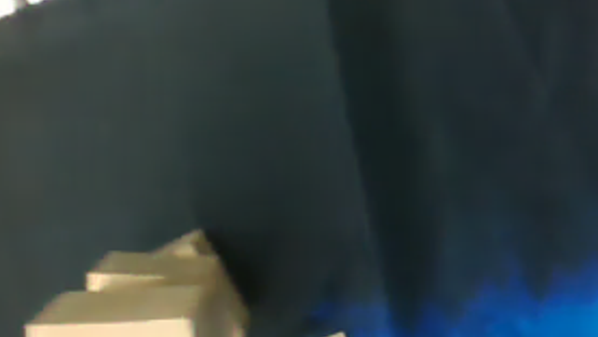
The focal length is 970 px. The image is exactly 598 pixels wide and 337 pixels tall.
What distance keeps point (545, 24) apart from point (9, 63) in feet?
1.04

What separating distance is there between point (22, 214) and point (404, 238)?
0.760 feet

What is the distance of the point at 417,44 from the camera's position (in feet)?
1.90

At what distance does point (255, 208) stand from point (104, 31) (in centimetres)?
13.8

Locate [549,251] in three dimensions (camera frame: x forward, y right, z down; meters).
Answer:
(0.590, 0.151, 0.050)

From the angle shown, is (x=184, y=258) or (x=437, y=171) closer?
(x=184, y=258)

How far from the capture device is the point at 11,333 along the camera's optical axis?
595 millimetres

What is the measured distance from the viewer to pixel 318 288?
1.940ft

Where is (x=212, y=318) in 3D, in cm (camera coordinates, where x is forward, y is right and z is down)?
(41.9, -3.7, 6.5)

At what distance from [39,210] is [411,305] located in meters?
0.23

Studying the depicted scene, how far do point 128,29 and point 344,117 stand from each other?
138mm

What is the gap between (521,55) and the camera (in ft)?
1.90

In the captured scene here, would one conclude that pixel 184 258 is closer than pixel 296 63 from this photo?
Yes

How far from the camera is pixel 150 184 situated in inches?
23.11

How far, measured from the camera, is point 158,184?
0.59m

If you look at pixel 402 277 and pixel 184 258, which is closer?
pixel 184 258

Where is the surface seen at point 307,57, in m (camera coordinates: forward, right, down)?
(0.580, 0.005, -0.066)

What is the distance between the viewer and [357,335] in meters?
0.59

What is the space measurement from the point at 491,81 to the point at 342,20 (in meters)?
0.10

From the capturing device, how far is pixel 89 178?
0.59 meters

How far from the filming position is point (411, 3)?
57.7 centimetres
